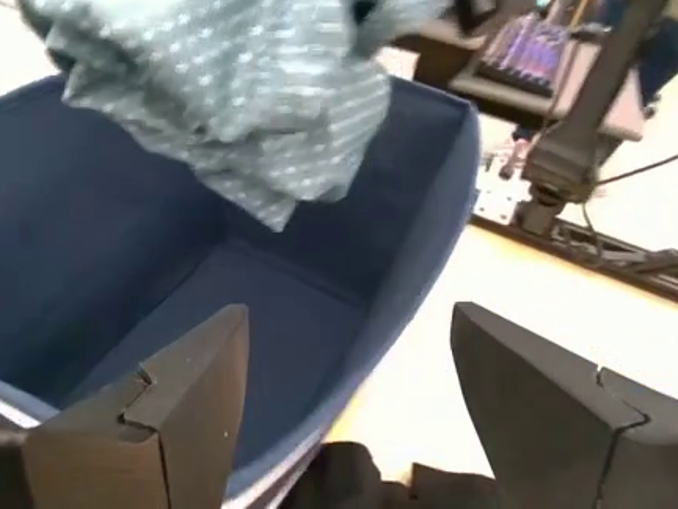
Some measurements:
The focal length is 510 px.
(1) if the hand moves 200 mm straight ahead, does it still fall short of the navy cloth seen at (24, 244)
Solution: Yes.
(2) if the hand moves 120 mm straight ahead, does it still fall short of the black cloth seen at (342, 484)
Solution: Yes.
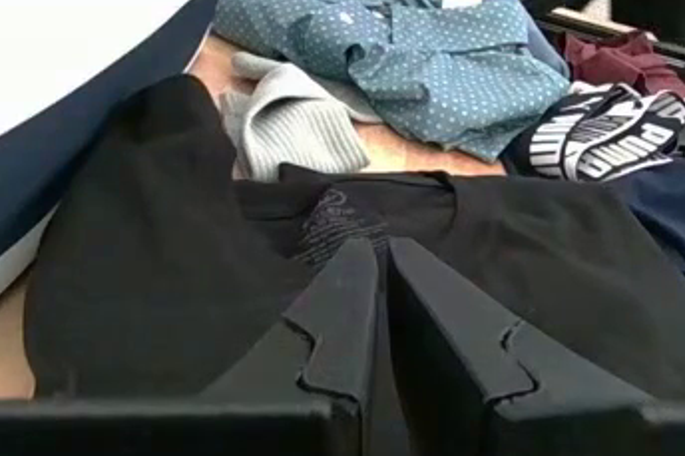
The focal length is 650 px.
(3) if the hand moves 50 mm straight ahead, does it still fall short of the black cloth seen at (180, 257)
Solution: Yes.
